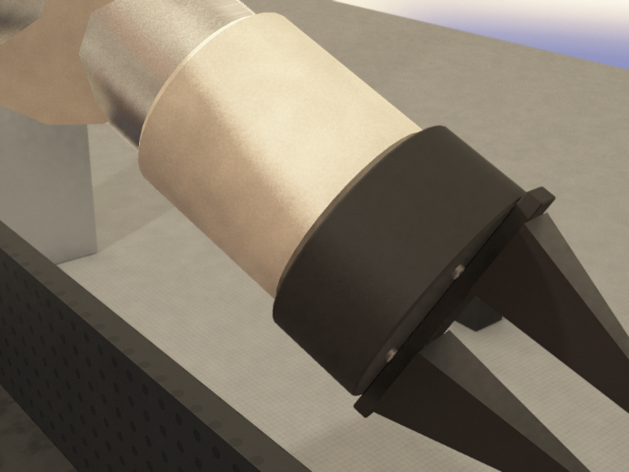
**Judge whether pixel 520,380 lies more than 4.1 m away from the camera.**
Nope

**what depth is pixel 97,177 at
Answer in m.**
2.89

**Depth of pixel 67,127 from the viewer? Answer in m.**
2.21

